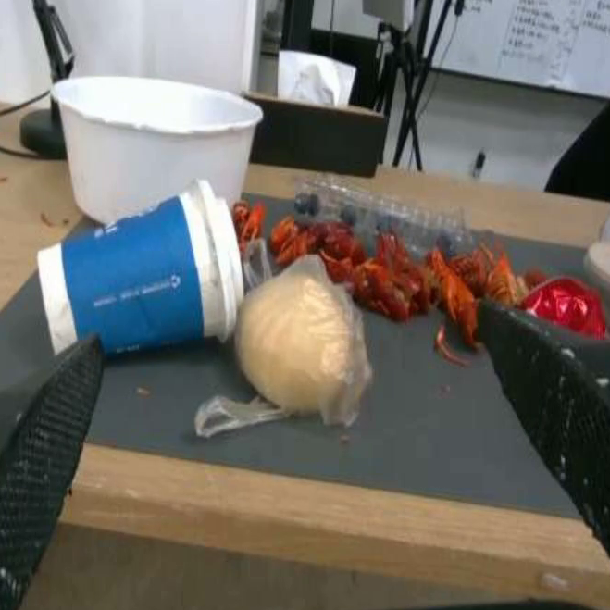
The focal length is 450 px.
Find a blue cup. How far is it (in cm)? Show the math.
Location: (139, 273)
Opposite edges: (41, 299), (239, 254)
Size in the image = √((239 - 41)² + (299 - 254)²) = 203 px
True size ≈ 12.6 cm
Distance = focal length · true size / size in the image = 450 · 12.6 / 203 = 27.9 cm
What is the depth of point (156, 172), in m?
0.425
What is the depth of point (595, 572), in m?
0.226
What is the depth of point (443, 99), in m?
2.626
